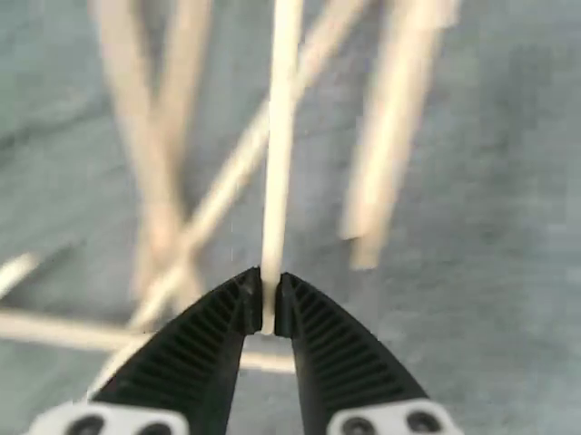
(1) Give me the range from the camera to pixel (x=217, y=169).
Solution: approximately 14.3 centimetres
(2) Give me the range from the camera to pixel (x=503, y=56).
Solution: approximately 14.1 centimetres
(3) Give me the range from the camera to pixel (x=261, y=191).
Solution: approximately 14.8 centimetres
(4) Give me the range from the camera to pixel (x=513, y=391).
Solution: approximately 19.5 centimetres
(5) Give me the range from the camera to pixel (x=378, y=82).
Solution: approximately 13.9 centimetres
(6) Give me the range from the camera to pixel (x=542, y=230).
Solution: approximately 16.7 centimetres
